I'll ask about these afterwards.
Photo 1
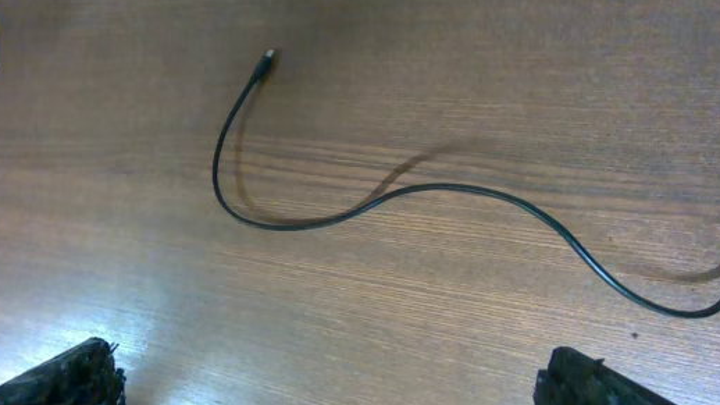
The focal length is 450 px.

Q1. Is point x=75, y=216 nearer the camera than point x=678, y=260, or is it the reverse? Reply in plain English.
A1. Point x=678, y=260.

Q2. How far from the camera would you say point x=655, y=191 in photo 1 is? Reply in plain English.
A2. I'd say 298 millimetres.

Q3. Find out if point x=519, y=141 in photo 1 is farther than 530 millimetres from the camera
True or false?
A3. false

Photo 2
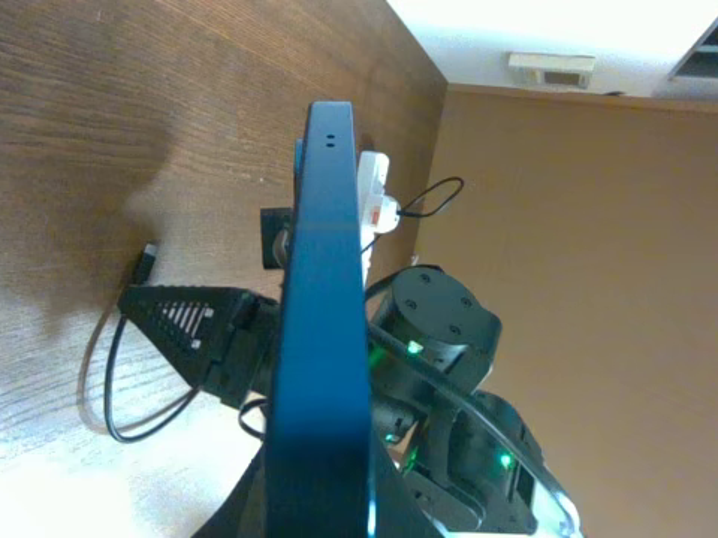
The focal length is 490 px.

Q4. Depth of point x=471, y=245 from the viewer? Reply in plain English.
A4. Approximately 1014 millimetres.

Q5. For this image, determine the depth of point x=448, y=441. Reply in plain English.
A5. 292 millimetres, roughly.

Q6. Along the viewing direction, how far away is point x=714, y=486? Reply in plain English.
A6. 854 millimetres from the camera.

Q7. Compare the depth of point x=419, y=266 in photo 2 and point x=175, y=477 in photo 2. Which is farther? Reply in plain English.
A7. Point x=175, y=477 in photo 2.

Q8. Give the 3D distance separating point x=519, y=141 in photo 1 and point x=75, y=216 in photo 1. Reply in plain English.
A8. ~427 millimetres

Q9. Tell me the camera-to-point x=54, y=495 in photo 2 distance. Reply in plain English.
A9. It's roughly 312 millimetres from the lens.

